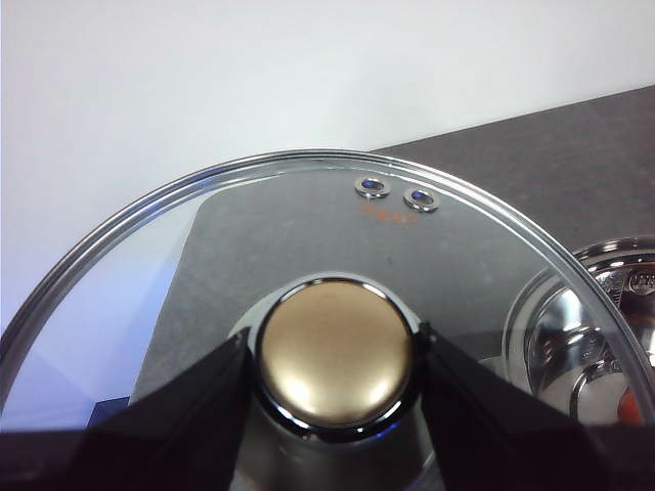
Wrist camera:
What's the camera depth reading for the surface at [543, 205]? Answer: 64.4 cm.
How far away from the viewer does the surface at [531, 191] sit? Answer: 67.1 cm.
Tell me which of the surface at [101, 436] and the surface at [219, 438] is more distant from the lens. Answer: The surface at [219, 438].
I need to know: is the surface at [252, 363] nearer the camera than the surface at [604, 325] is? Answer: Yes.
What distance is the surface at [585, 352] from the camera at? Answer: 34.1 cm.
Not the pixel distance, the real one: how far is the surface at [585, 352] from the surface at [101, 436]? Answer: 35.5 cm.
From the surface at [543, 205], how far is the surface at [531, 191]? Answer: 3.5 cm.
